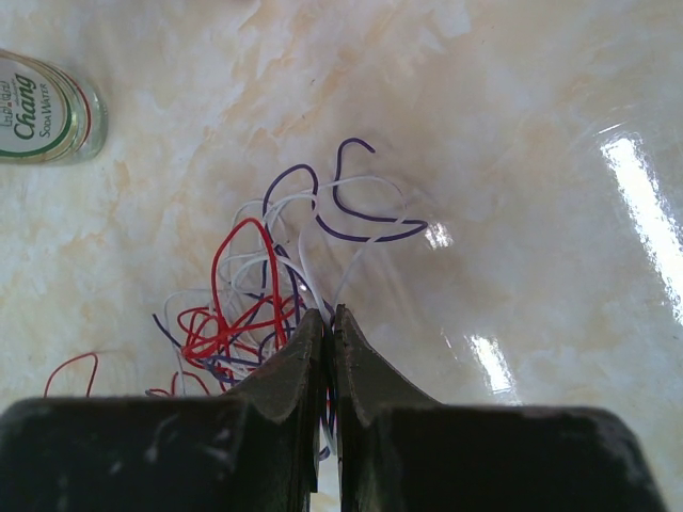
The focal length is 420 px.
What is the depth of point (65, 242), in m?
0.31
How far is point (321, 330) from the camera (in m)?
0.12
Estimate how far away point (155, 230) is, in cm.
26.9
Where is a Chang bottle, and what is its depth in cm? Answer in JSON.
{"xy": [53, 114], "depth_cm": 23.5}
